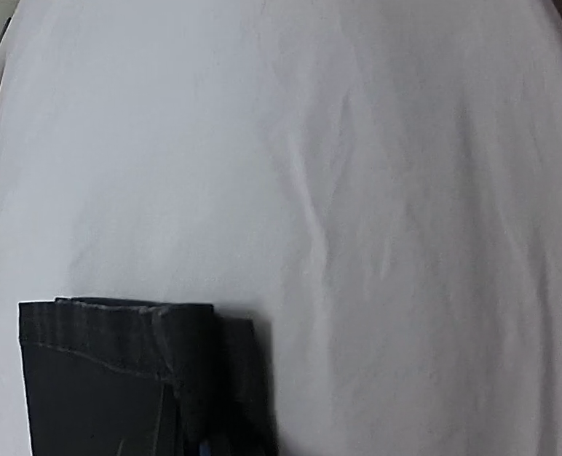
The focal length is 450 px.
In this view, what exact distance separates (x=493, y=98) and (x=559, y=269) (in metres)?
0.038

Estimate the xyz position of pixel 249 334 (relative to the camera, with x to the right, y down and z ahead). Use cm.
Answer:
(-0.9, 3.0, 12.4)

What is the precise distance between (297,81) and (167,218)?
0.255ft

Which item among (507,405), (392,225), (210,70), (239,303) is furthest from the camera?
(210,70)

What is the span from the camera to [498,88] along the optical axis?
0.286ft

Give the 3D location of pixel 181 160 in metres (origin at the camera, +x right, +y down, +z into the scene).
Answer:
(-0.039, -0.028, 0.176)

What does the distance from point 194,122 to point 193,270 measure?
0.061 meters

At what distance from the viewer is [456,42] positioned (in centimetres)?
9.6

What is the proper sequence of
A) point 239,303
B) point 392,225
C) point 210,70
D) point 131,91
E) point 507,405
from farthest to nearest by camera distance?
point 131,91 → point 210,70 → point 239,303 → point 392,225 → point 507,405

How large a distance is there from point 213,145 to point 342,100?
0.059 meters

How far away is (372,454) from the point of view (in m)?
0.092

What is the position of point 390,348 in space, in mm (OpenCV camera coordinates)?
(25, 26, 96)

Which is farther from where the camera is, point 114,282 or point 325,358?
point 114,282

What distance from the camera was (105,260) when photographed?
8.46 inches

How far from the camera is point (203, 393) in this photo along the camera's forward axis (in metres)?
0.112

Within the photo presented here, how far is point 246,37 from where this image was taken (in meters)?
0.159

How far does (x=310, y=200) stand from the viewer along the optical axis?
0.404ft

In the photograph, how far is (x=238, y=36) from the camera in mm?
162

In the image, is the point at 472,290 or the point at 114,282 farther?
the point at 114,282

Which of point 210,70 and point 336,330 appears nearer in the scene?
point 336,330

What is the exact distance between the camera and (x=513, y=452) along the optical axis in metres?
0.070

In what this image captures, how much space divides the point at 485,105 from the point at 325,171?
48 millimetres

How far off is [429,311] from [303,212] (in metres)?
0.047
